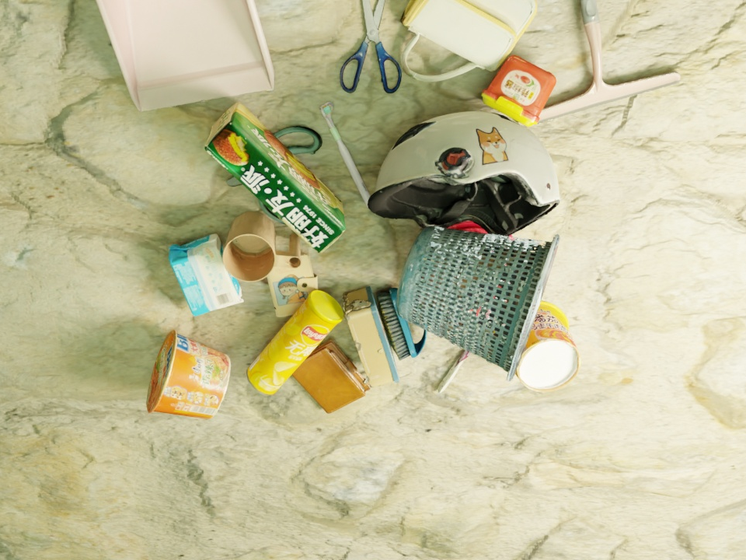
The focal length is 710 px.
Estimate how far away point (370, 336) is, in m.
1.227
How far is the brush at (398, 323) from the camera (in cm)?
125.7
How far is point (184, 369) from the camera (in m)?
1.213
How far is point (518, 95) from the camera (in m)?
1.012
